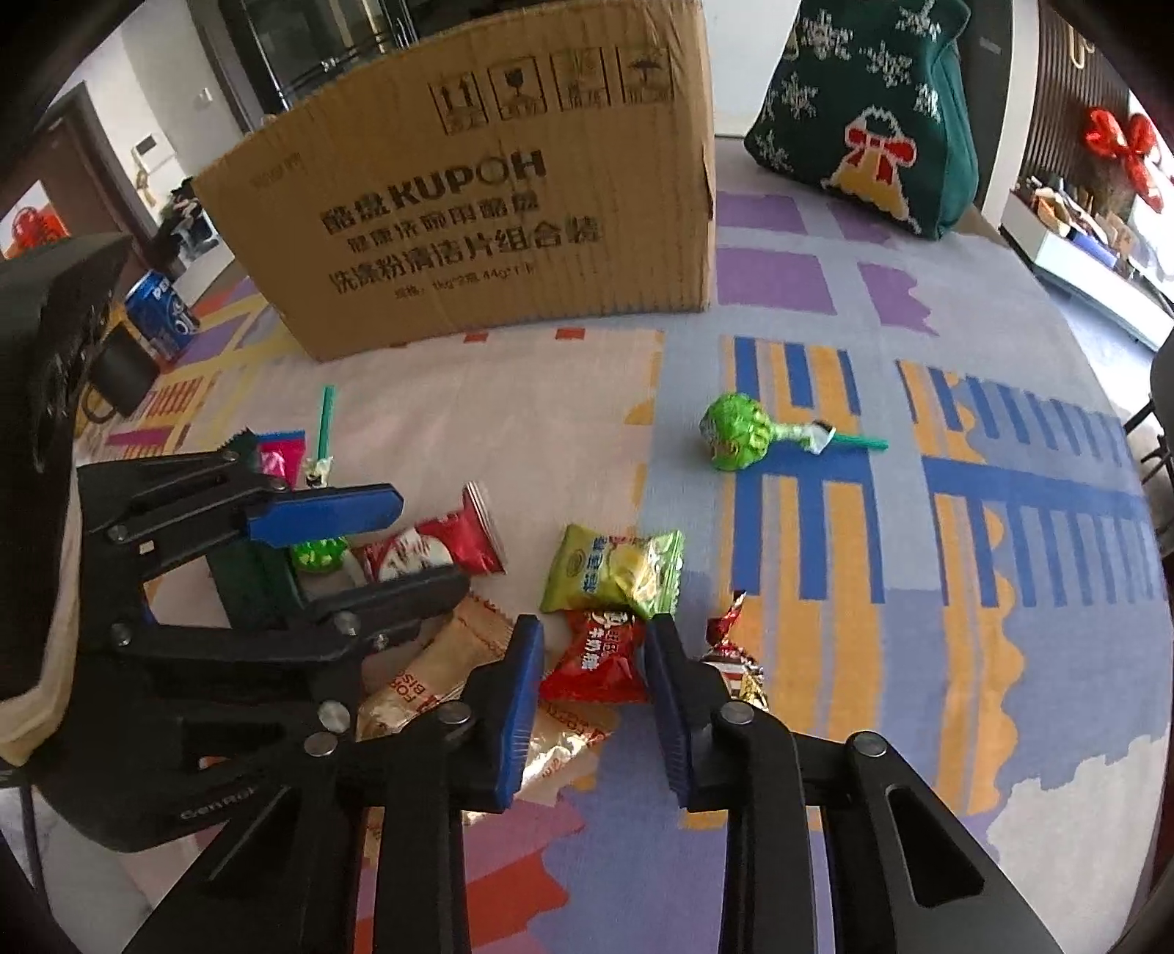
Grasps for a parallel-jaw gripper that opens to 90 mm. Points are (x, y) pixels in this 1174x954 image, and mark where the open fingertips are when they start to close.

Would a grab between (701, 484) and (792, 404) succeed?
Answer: Yes

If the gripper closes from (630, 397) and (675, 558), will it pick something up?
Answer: No

